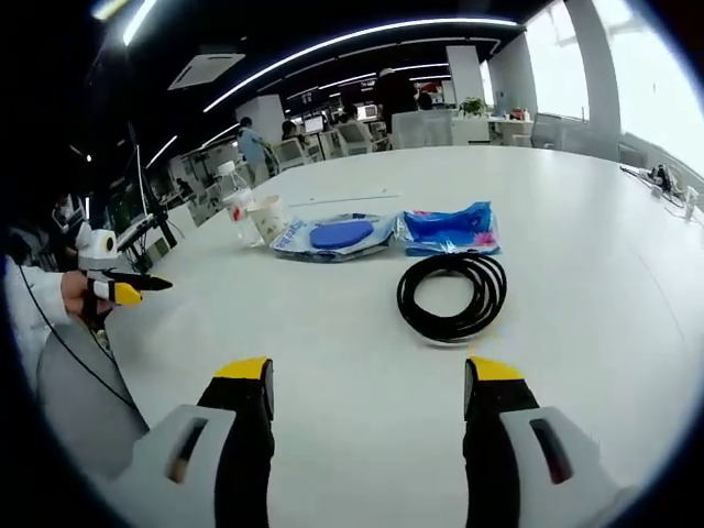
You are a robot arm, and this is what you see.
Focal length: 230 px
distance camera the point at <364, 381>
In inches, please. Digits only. 6.7
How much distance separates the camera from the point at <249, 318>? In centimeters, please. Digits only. 26.0
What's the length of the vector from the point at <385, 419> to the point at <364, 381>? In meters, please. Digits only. 0.039
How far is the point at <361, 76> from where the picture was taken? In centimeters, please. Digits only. 441.5
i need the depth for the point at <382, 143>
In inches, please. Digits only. 109.4
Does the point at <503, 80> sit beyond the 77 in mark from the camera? Yes
